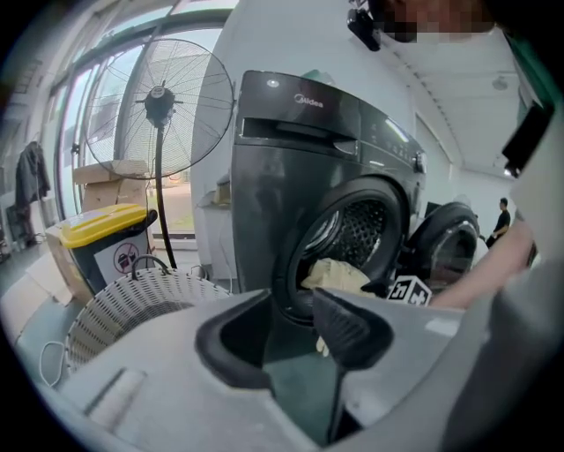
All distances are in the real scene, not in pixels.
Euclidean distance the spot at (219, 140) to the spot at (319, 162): 31.9 inches
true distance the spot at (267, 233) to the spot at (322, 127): 7.4 inches
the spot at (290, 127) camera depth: 6.7 inches
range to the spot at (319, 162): 7.6 inches
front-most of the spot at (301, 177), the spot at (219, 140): the spot at (301, 177)
